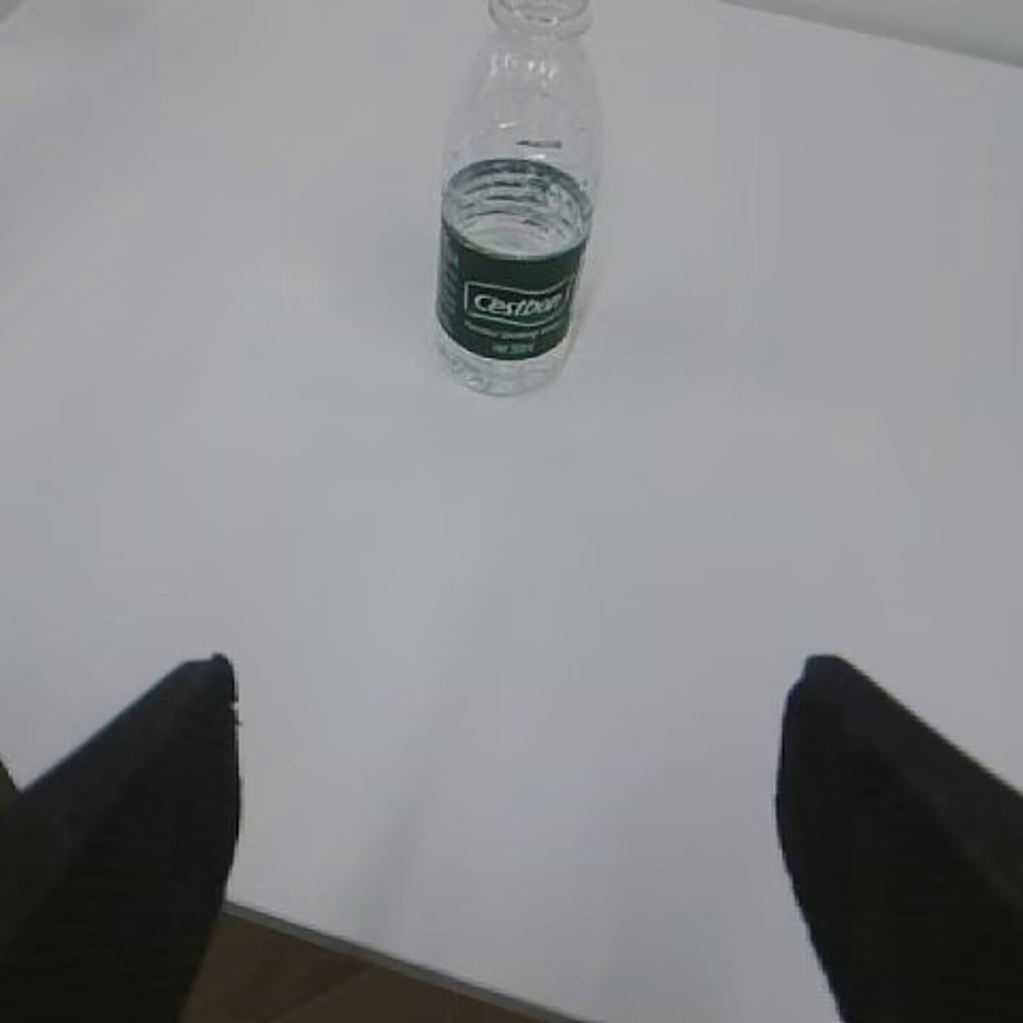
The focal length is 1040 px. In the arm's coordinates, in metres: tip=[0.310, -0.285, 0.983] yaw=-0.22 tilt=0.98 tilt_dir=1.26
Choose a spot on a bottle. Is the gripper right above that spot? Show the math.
Bottle: pixel (523, 143)
Going straight down, the gripper lands at: (392, 958)
Error right in the picture ~ 0.029 m
Error up in the picture ~ 0.247 m
Picture right, in the arm's axes = (cos(yaw), sin(yaw)) = (cos(-0.22), sin(-0.22)) = (0.976, -0.218)
Picture up, in the arm's axes = (-sin(yaw), cos(yaw)) = (0.218, 0.976)
Move = error right * picture right + error up * picture up = 0.029 * (0.976, -0.218) + 0.247 * (0.218, 0.976) = (0.082, 0.235) m
Goal = tip + move = (0.310, -0.285) + (0.082, 0.235) = (0.392, -0.050) m
Distance to move = sqrt(0.082**2 + 0.235**2) = 0.249 m
Lined up (within 0.02 m)? 0.249 >= 0.02, so no
